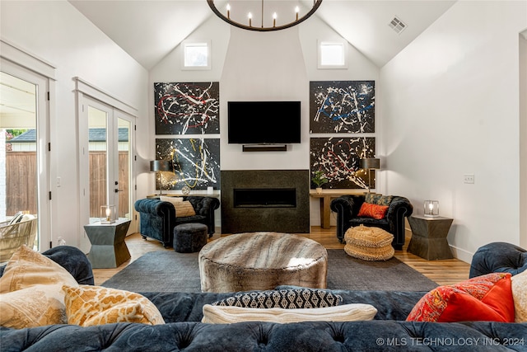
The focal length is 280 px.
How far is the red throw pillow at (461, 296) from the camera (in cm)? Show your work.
Edge pixels: (408, 314), (515, 314)
Physical size ≈ 35.4 cm
Apparent size = 515 - 408 = 107 px
Distance from the camera = focal length × physical size / apparent size = 280 × 35.4 / 107 = 92.6 cm
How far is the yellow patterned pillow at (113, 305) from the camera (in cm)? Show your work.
Edge pixels: (64, 308), (156, 306)
Physical size ≈ 30.2 cm
Apparent size = √((156 - 64)² + (308 - 306)²) = 92 px
Distance from the camera = focal length × physical size / apparent size = 280 × 30.2 / 92 = 91.9 cm
